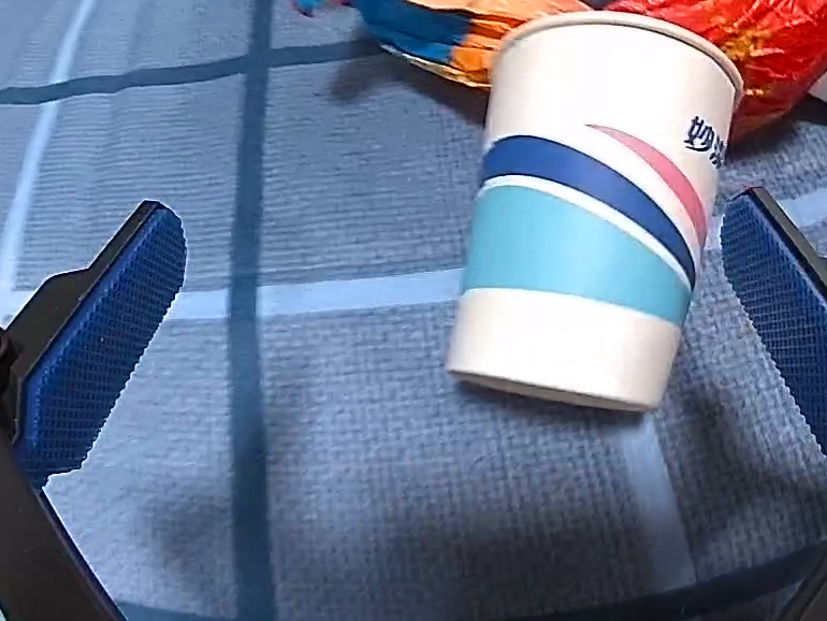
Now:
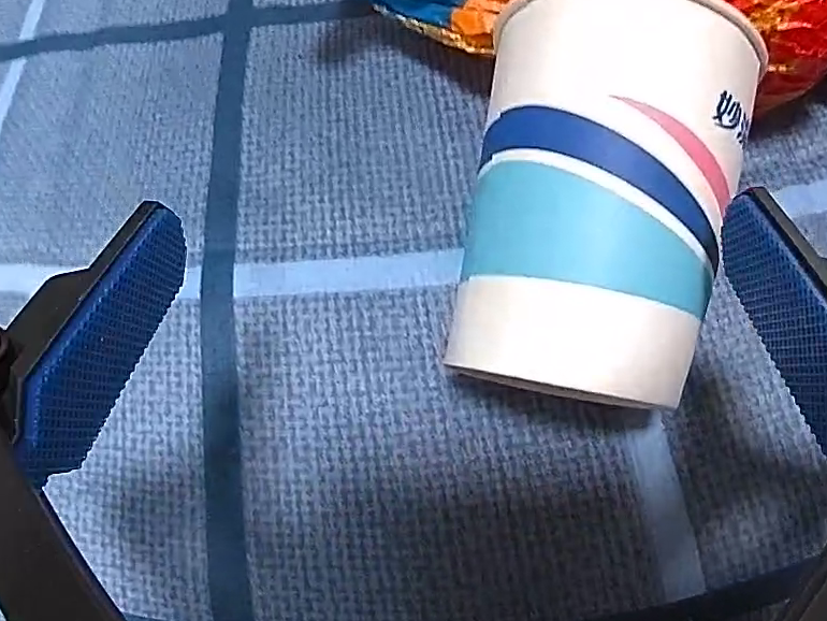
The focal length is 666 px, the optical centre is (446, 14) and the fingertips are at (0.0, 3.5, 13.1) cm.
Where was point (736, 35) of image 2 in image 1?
[708, 65]
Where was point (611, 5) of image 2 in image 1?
[589, 42]
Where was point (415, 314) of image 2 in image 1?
[424, 328]
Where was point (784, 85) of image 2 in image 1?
[763, 107]
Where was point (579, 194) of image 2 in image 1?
[561, 215]
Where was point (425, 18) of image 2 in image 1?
[430, 56]
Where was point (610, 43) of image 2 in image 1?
[589, 77]
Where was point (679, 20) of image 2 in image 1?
[653, 53]
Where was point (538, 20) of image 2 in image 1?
[523, 59]
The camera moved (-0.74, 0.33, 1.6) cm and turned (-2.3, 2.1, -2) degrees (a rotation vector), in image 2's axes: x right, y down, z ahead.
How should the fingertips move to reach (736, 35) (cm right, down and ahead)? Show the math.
Match in image 1: (708, 65)
Lens distortion: noticeable, but triangulation still works here
Corrected for the turn = (708, 65) rotated by (2.3, -2.1, 2) degrees = (678, 46)
Disparity in x = 678 - 736 = -58 px
Pixels from centre = 678 - 446 = 232 px
Depth = (focal length × move right - pixels from centre × move ahead) / disparity = (666 × (-0.74) - 232 × 1.6) / (-58) = (-492.84 - 371.2) / (-58) = -864.04 / (-58) = 14.9 cm
Right of the camera ≈ 7.0 cm
Down from the camera ≈ 0.5 cm
From the fingertips = (right, down, depth) - fingertips = (7.0, 0.5, 14.9) - (0.0, 3.5, 13.1) = (7.0, -3.0, 1.8) cm
Between the fingers? no
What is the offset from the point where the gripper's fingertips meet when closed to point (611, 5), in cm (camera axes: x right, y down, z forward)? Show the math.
Match in image 1: (589, 42)
Lens distortion: small
Corrected for the turn = (589, 42) rotated by (2.3, -2.1, 2) degrees = (563, 20)
Disparity in x = 563 - 611 = -48 px
Pixels from centre = 563 - 446 = 117 px
Depth = (focal length × move right - pixels from centre × move ahead) / disparity = (666 × (-0.74) - 117 × 1.6) / (-48) = (-492.84 - 187.2) / (-48) = -680.04 / (-48) = 14.2 cm
Right of the camera = (x - centre x) × depth / focal length = (611 - 446) × 14.2 / 666 = 3.5 cm
Down from the camera = (y - centre y) × depth / focal length = (5 - 14) × 14.2 / 666 = -0.2 cm
From the fingertips = (right, down, depth) - fingertips = (3.5, -0.2, 14.2) - (0.0, 3.5, 13.1) = (3.5, -3.7, 1.1) cm
Between the fingers? no
